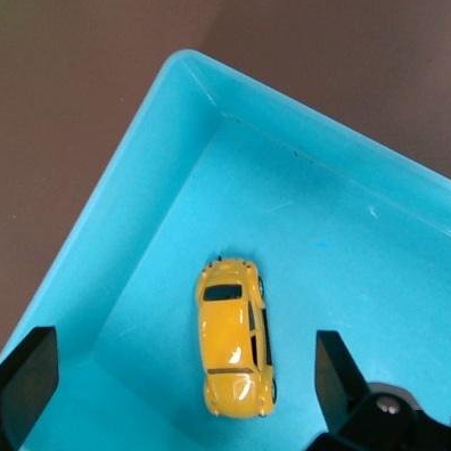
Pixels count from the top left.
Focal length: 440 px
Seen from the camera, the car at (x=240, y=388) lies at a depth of 11.1in.
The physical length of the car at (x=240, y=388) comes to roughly 4.0in.
